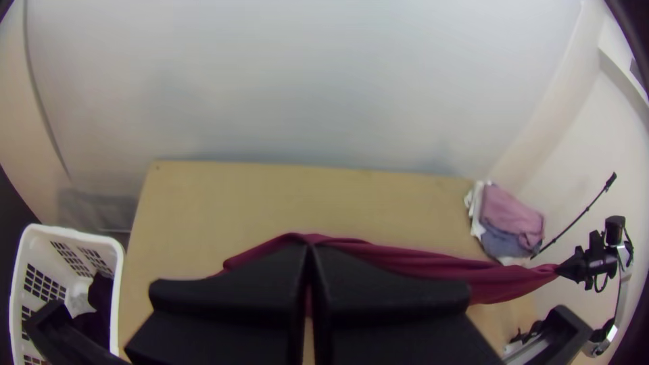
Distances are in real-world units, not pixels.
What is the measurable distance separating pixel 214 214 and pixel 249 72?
31.1 centimetres

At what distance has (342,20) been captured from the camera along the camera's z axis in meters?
0.38

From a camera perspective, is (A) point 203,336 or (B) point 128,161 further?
(B) point 128,161

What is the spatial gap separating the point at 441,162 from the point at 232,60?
0.82m

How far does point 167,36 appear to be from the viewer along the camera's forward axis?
0.33 metres

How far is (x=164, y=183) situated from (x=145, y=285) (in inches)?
9.86

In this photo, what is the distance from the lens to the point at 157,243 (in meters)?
0.39

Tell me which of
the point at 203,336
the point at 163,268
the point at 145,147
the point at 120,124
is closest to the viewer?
the point at 203,336

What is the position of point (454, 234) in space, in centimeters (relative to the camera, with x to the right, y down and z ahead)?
(44.8, 14.4, 60.3)

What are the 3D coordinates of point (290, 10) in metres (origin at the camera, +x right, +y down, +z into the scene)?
(-0.034, -0.336, 0.351)

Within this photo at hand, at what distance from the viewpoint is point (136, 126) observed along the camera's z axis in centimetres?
44.8

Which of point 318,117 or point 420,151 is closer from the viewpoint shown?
point 318,117

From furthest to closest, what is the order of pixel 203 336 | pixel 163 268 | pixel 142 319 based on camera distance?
1. pixel 163 268
2. pixel 142 319
3. pixel 203 336

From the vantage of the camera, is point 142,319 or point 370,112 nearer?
point 142,319

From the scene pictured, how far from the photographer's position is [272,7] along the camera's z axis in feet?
1.12

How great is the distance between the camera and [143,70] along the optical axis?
358mm

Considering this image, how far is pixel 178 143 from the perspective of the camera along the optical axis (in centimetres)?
52.2

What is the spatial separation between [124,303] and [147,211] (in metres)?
0.21

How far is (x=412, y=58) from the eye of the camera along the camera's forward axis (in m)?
0.47

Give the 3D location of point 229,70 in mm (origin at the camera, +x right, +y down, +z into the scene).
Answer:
(-163, -241, 422)

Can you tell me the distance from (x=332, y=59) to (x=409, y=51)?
0.640 feet

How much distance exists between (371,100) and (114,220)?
0.99 metres

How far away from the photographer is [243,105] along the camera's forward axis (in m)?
0.49
